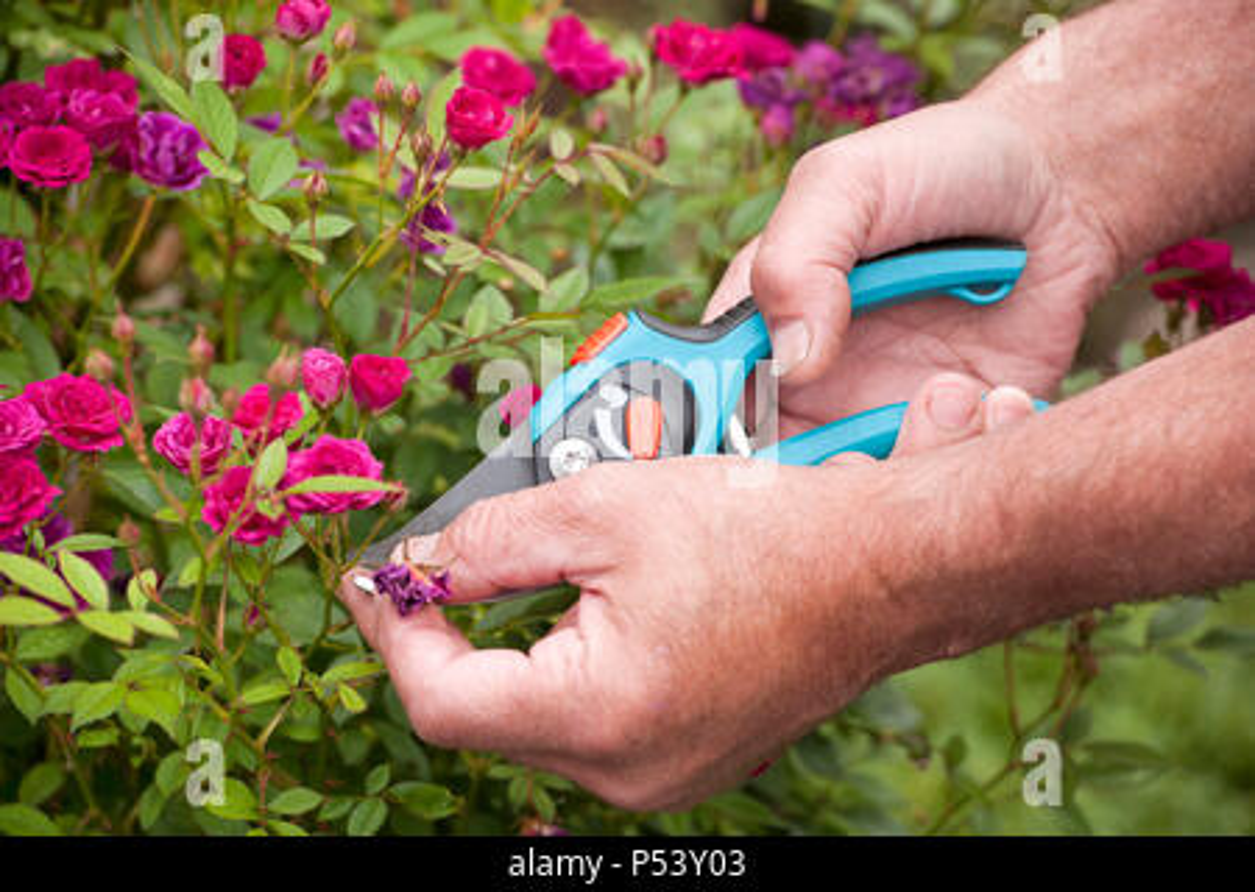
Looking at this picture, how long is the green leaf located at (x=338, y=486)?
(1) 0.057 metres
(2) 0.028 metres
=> (2) 0.028 metres
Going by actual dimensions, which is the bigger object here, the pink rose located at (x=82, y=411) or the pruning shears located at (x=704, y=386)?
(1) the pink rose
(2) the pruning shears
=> (2) the pruning shears
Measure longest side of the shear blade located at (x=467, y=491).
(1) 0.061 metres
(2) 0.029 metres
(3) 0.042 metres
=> (1) 0.061 metres
